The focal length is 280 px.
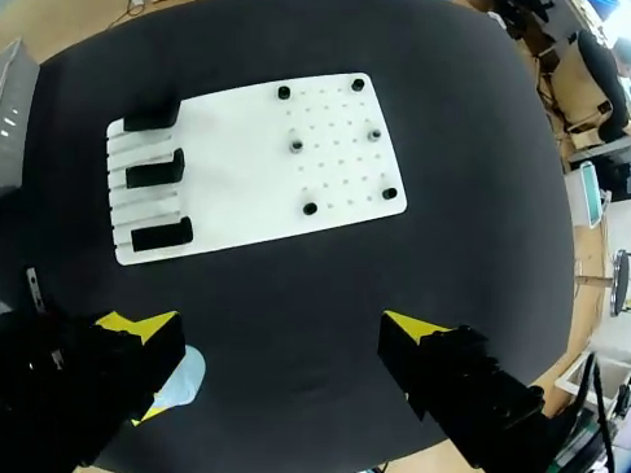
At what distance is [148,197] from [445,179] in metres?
0.31

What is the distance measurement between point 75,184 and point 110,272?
4.47 inches

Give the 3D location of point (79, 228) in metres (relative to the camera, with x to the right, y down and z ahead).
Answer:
(-0.257, -0.004, 0.219)

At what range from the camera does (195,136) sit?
234mm

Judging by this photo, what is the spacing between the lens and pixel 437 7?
11.55 inches

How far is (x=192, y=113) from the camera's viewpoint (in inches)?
9.19

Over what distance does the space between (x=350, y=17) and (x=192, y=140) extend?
0.838 feet

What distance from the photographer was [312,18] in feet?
0.85

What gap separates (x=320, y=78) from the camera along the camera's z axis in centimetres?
25.3

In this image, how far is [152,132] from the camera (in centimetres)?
22.7

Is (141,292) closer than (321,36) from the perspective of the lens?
Yes

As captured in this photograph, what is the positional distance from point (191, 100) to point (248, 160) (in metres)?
0.09

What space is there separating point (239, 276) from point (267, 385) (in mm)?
119

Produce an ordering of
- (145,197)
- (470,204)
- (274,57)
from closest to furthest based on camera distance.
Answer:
(145,197)
(274,57)
(470,204)

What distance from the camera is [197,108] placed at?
9.22 inches

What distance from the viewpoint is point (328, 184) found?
0.831ft

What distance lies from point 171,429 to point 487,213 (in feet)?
1.50

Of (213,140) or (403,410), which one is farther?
(403,410)

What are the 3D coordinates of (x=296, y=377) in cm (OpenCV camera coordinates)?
(-1.7, 14.4, 25.3)

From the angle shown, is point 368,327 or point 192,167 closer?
point 192,167

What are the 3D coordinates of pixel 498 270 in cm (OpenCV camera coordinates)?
(23.3, 4.6, 29.2)

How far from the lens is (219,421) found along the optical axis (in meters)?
0.24

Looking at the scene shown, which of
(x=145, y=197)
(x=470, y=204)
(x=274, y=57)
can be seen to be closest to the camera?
(x=145, y=197)
